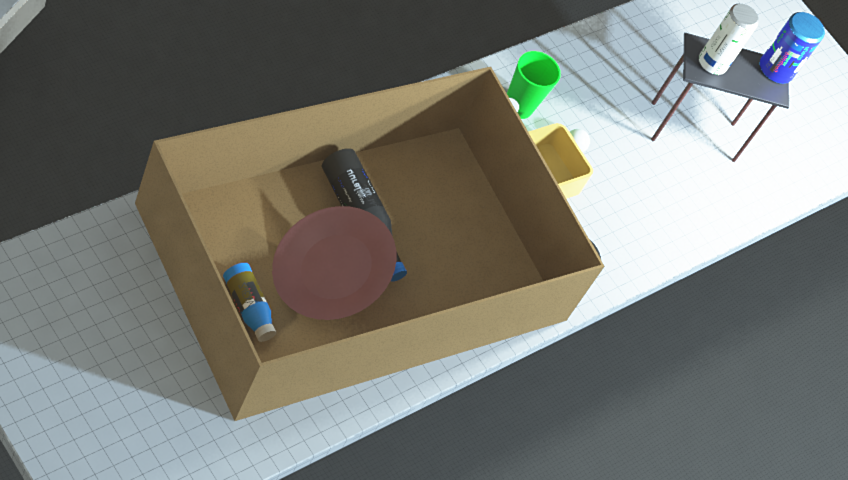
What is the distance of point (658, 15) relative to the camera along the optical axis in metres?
3.508

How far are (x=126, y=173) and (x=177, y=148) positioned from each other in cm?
88.1

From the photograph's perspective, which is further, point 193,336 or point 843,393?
point 843,393

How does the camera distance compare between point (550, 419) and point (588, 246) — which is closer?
point (588, 246)

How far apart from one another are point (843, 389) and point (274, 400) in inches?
62.89

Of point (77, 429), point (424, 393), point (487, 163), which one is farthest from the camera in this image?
point (487, 163)

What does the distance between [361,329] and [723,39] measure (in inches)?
31.01

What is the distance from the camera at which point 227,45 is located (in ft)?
12.960

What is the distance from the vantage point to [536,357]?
147.72 inches

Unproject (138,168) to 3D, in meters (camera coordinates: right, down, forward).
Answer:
(-0.564, -0.141, 3.715)

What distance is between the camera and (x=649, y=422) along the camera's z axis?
374.8 cm

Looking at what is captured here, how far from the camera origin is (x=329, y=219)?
2.973 meters

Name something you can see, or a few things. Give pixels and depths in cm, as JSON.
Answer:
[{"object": "cup", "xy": [533, 81], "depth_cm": 326.5}]

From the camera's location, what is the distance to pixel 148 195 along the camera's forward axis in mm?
2877

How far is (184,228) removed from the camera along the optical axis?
2778 millimetres

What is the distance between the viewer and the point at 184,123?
3.808 meters

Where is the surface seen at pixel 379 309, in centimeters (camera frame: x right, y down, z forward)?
(-7.0, 11.0, 296.3)

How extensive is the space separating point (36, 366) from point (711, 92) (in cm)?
137.5
